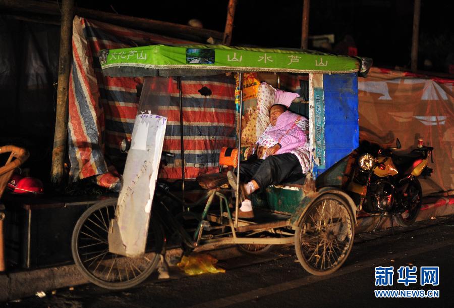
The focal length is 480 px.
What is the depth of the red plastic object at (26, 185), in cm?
518.4
